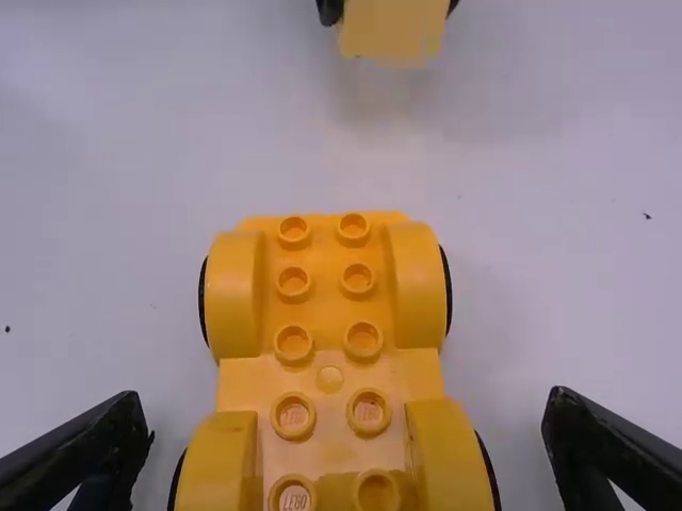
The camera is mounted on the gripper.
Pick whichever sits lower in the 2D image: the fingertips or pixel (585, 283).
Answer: the fingertips
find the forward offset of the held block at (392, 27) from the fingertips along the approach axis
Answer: 7.9 centimetres
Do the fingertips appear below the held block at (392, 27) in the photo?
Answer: yes
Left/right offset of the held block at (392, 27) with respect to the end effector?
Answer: 1.5 centimetres to the right
